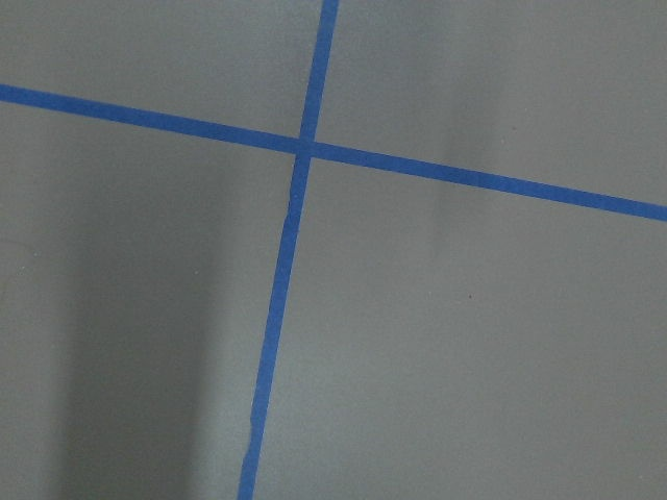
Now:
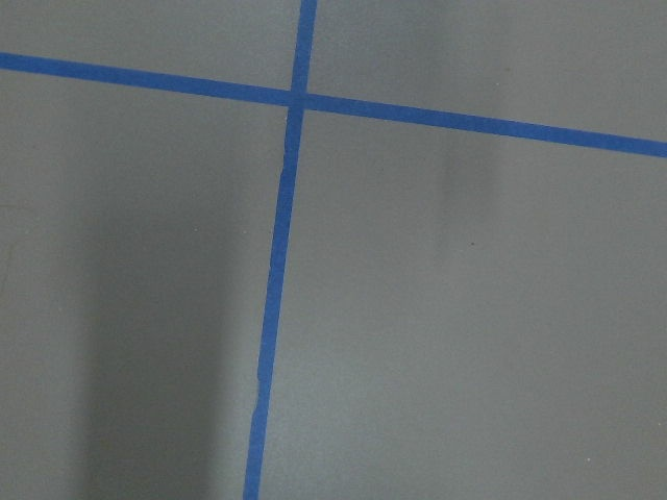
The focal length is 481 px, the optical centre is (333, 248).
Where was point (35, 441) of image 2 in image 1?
[22, 479]
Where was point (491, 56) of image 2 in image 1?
[496, 115]
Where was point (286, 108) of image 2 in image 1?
[293, 155]
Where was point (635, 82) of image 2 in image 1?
[632, 146]
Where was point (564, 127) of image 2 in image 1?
[562, 187]
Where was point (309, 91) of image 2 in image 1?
[317, 139]
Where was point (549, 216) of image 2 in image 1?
[545, 272]
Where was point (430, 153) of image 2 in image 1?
[433, 206]
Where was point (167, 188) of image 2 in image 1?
[169, 229]
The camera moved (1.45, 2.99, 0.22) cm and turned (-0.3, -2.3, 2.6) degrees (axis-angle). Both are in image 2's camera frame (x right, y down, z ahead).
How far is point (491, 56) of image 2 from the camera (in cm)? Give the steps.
In image 1: (496, 115)
Lens distortion: small
Corrected for the turn = (496, 115) rotated by (0.3, 2.3, -2.6) degrees = (512, 103)
Disparity in y = 103 - 56 = 47 px
Pixels from centre = 103 - 248 = -145 px
Depth = (focal length * move down - pixels from centre * move ahead) / disparity = (481 * 2.99 - (-145) * 0.22) / 47 = (1438.19 - (-31.9)) / 47 = 1470.09 / 47 = 31.3 cm
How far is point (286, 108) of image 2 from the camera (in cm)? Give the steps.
In image 1: (293, 155)
Lens distortion: small
Corrected for the turn = (293, 155) rotated by (0.3, 2.3, -2.6) degrees = (308, 154)
Disparity in y = 154 - 108 = 46 px
Pixels from centre = 154 - 248 = -94 px
Depth = (focal length * move down - pixels from centre * move ahead) / disparity = (481 * 2.99 - (-94) * 0.22) / 46 = (1438.19 - (-20.68)) / 46 = 1458.87 / 46 = 31.7 cm
